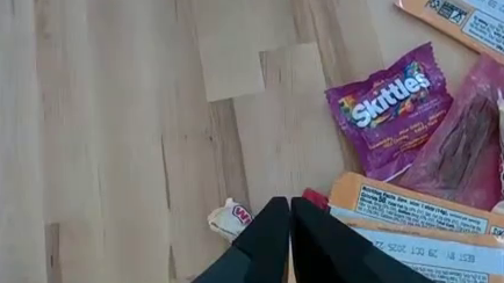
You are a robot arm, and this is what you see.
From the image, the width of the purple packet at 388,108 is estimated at 2.9 in.
